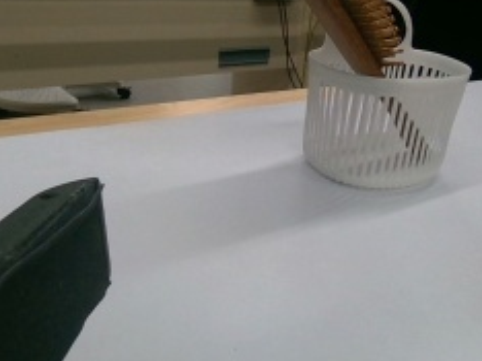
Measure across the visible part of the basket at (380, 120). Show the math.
Real size ≈ 11.9 cm
Edge pixels: (310, 72), (454, 117)
Size in the image = √((454 - 310)² + (117 - 72)²) = 151 px
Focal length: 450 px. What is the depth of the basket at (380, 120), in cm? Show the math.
Distance from the camera = focal length × real size / size in the image = 450 × 11.9 / 151 = 35.5 cm
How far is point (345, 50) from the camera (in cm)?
30.7
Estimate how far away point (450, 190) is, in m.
0.38
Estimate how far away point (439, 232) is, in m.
0.32
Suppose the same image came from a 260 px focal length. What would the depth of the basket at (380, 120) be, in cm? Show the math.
Distance from the camera = focal length × real size / size in the image = 260 × 11.9 / 151 = 20.5 cm
